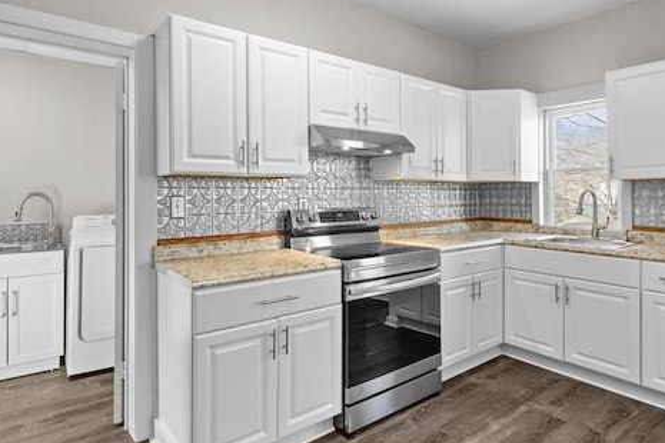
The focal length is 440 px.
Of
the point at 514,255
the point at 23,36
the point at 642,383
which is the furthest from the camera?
the point at 514,255

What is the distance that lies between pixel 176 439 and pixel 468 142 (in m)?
2.89

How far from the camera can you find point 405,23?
3.51m

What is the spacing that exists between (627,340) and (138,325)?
2.81m

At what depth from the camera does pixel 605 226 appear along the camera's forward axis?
3262 mm

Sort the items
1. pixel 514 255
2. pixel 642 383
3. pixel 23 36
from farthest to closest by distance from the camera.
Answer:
pixel 514 255 > pixel 642 383 > pixel 23 36

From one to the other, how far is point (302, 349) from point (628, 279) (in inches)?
78.4

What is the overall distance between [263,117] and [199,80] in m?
0.38

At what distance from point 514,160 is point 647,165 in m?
0.97

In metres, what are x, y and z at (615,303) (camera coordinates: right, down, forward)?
(1.76, 0.51, 2.64)

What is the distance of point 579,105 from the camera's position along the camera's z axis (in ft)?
11.2

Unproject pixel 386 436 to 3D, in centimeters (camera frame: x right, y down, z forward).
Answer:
(29, 111, 236)

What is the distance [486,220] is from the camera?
4108 millimetres

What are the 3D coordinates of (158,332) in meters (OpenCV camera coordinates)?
(-0.90, 0.57, 2.41)

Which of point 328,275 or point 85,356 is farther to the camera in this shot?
point 85,356

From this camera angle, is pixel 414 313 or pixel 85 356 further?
pixel 85 356

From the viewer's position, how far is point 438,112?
3.35 m

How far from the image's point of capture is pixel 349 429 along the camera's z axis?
2.36 metres

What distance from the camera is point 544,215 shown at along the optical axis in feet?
12.2

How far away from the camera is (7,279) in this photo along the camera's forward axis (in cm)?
325

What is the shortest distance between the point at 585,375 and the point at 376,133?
213 cm

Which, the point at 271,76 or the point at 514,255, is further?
the point at 514,255

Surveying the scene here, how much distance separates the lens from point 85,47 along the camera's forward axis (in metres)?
2.19
